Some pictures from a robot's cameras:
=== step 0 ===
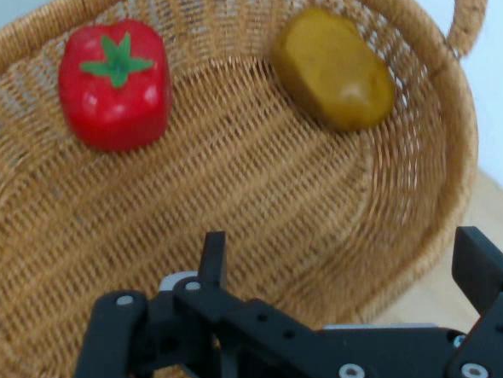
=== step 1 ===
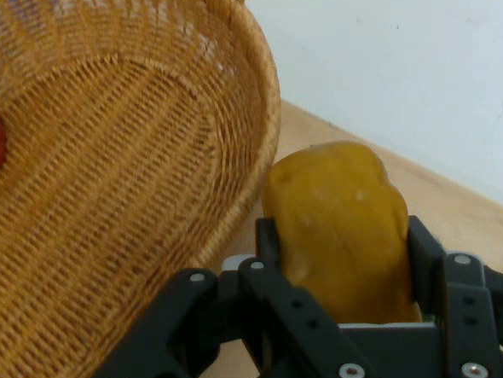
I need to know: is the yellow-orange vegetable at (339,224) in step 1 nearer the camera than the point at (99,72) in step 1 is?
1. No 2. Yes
2
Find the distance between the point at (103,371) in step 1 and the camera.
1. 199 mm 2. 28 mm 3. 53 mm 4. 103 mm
4
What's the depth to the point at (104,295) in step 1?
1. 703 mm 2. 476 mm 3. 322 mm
3
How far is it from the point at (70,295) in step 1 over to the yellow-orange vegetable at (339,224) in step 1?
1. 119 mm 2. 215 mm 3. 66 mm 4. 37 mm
2
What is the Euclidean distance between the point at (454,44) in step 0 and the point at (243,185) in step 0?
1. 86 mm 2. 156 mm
2
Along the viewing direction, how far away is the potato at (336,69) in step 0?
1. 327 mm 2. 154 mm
1
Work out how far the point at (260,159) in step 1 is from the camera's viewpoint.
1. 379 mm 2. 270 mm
2
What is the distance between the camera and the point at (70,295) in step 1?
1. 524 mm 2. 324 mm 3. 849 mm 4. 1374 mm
2
